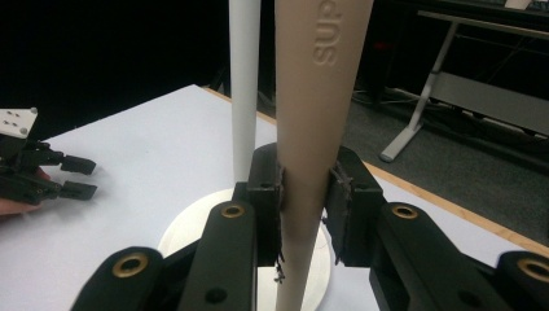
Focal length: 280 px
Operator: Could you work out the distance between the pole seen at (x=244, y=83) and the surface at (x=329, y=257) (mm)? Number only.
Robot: 239
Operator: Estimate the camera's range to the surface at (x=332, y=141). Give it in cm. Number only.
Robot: 8.1
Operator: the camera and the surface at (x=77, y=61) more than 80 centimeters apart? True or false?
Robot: true
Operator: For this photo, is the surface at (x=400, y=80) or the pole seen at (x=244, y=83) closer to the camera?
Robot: pole seen at (x=244, y=83)
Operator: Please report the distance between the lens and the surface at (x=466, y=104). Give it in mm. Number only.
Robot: 1447
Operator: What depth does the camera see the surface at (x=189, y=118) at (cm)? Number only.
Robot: 58.0
